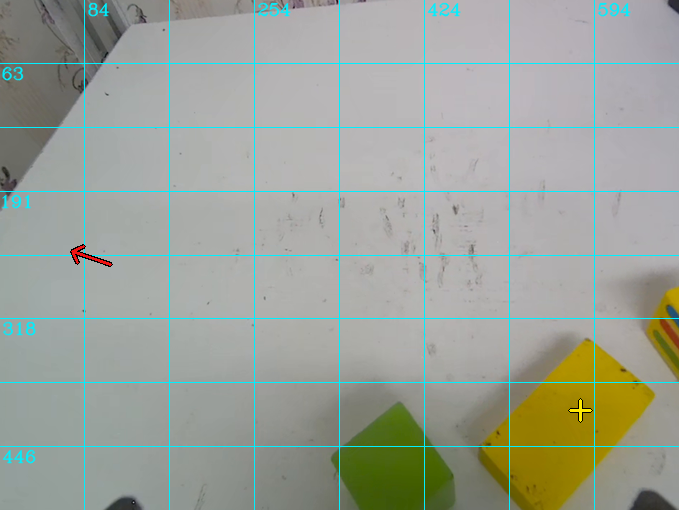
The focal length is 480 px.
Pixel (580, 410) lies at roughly 166mm from the camera.
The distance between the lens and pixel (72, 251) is 294mm.
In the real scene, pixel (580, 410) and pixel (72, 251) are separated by 275mm, point to point.
